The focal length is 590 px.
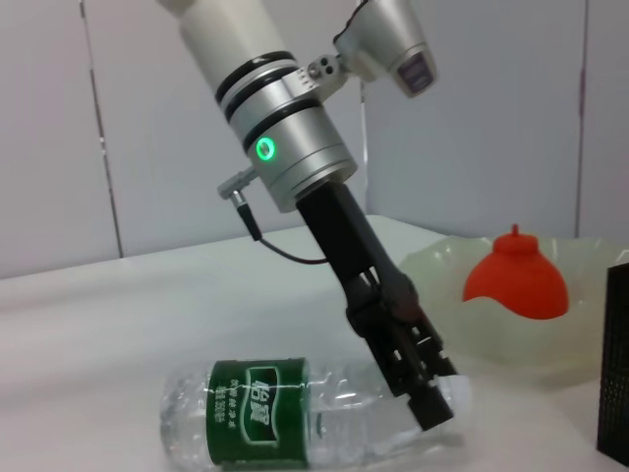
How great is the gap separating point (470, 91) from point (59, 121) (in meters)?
0.538

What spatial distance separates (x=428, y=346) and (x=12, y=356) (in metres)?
0.407

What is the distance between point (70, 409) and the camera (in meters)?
0.449

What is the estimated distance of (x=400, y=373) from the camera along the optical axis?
0.323m

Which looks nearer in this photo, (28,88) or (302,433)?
(302,433)

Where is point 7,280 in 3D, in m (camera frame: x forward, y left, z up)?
(0.793, 0.414, -0.057)

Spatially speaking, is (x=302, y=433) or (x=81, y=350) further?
(x=81, y=350)

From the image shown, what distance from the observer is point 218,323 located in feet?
1.964

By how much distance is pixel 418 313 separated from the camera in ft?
1.114

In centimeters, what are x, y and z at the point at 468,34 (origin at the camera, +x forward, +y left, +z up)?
(75.6, -18.5, 25.5)

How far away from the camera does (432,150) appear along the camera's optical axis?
0.849 m

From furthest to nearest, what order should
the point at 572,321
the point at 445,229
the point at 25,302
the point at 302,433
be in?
1. the point at 445,229
2. the point at 25,302
3. the point at 572,321
4. the point at 302,433

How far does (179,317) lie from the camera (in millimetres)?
621

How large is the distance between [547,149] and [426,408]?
0.460 metres

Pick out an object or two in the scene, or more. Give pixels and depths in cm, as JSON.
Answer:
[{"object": "bottle", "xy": [294, 418], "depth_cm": 32.5}]

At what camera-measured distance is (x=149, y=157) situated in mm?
853

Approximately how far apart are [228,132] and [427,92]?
29.6 cm

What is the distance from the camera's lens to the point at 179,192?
0.883 m
